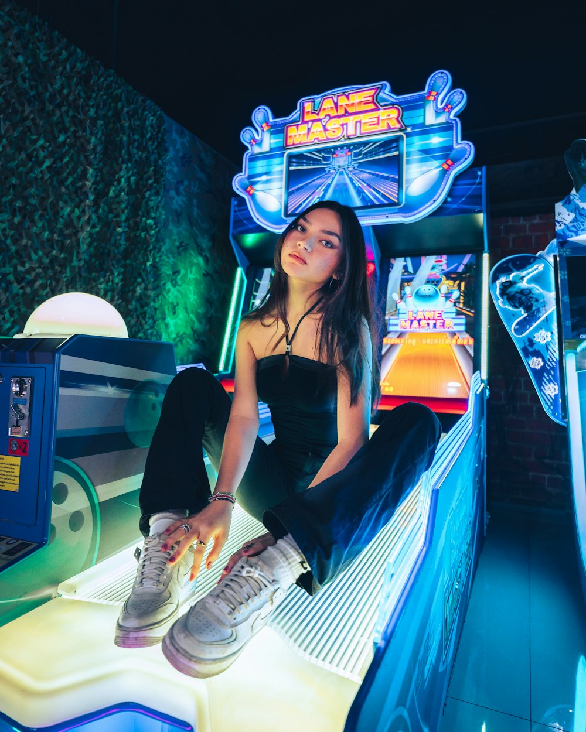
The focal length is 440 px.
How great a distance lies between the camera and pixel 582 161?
2209 millimetres

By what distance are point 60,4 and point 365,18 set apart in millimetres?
1747

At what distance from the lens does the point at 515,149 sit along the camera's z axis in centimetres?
358

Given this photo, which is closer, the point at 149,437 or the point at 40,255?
the point at 149,437

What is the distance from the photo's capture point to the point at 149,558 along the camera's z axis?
939 millimetres

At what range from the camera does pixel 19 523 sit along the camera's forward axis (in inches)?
44.8

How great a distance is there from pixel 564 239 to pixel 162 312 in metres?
2.57

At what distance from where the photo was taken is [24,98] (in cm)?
228

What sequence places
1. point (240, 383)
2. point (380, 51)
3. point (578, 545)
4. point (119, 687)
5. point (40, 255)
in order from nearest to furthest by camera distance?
point (119, 687), point (240, 383), point (578, 545), point (40, 255), point (380, 51)

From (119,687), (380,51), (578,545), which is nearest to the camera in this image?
(119,687)

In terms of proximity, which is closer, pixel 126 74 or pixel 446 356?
pixel 446 356

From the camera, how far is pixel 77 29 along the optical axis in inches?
106

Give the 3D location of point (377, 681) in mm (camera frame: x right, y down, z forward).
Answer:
(114, 429, 601)

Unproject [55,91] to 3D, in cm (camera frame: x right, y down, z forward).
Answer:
(-131, -152, 245)

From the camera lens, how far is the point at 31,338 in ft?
4.05

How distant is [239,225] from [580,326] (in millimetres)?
2108

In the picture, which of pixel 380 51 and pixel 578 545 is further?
pixel 380 51

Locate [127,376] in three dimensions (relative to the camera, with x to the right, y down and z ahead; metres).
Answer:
(-0.52, 0.03, 1.38)

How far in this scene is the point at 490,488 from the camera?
305cm

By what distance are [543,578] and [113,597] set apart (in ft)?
6.49

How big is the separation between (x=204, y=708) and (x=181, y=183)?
11.4 feet

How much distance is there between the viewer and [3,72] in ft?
7.11

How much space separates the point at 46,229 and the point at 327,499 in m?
2.33
